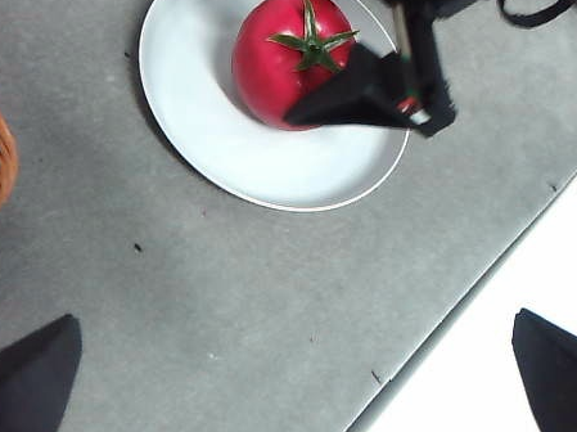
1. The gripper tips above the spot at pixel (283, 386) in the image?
yes
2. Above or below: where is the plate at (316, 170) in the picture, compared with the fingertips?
above
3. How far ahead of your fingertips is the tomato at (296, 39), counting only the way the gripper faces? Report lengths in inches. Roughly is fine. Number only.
9
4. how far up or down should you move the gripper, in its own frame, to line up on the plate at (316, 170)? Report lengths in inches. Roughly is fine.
down: 2
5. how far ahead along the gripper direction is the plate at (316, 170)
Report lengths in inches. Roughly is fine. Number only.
10
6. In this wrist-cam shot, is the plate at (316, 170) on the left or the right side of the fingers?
right
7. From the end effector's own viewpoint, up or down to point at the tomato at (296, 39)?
up
